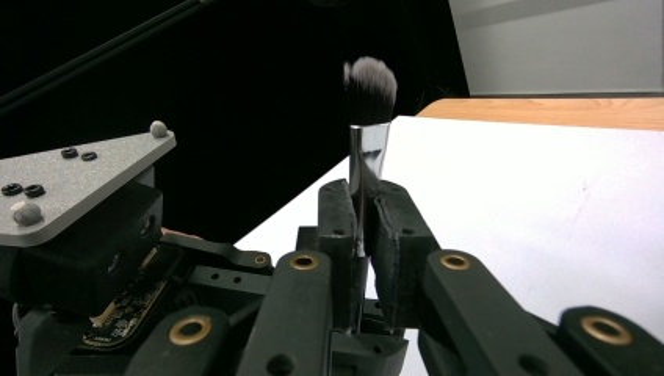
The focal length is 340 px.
> Range to the brush at (370, 83), in cm?
8.8
> Next: point (72, 281) or point (534, 169), which is closer to the camera?
point (72, 281)
> what depth is point (483, 177) at
(in cm)
38.9
> Which is farther away in this picture, point (470, 271) or point (556, 254)?
point (556, 254)
> Which sits closer to the camera, point (606, 282) or point (135, 334), in this frame?
point (135, 334)
